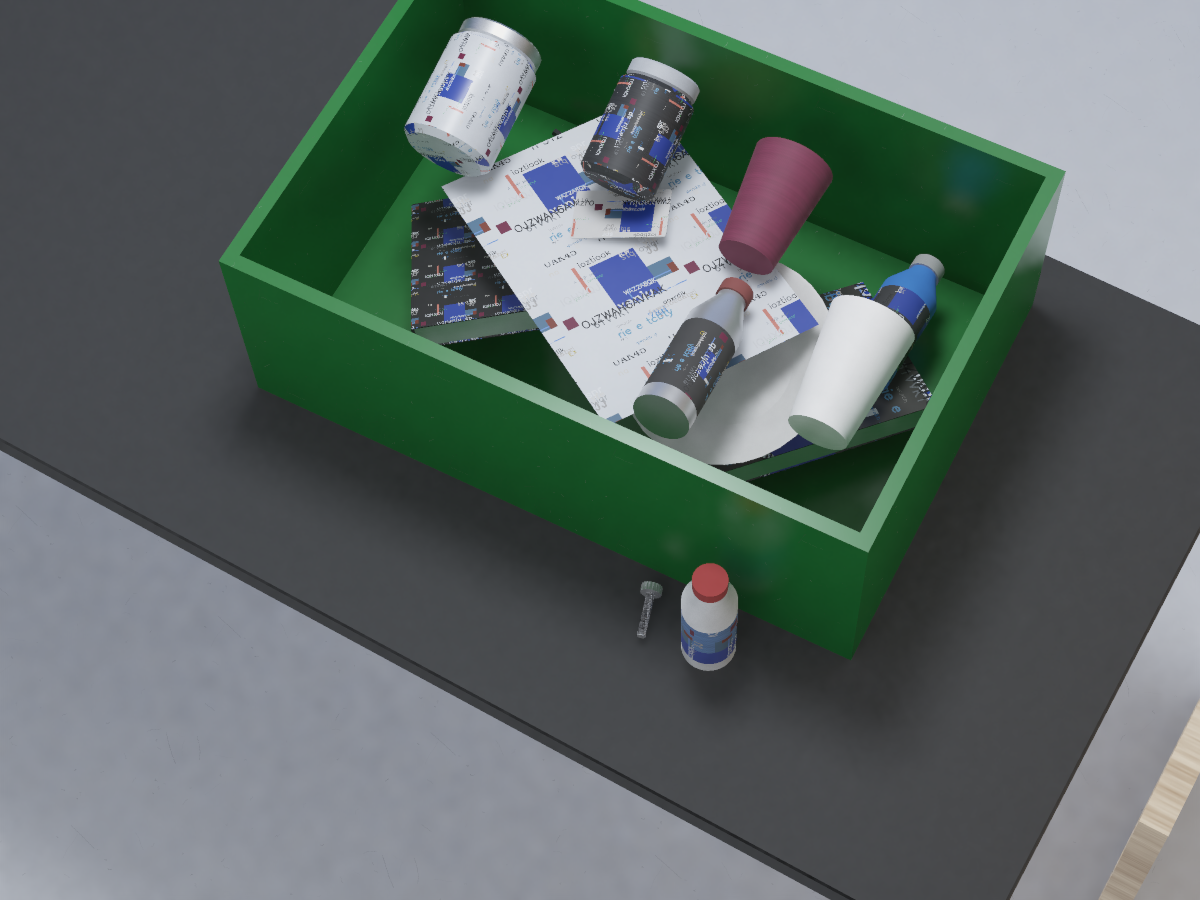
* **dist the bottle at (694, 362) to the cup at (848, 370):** 0.13 m
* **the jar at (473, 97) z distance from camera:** 2.14 m
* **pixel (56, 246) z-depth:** 2.35 m
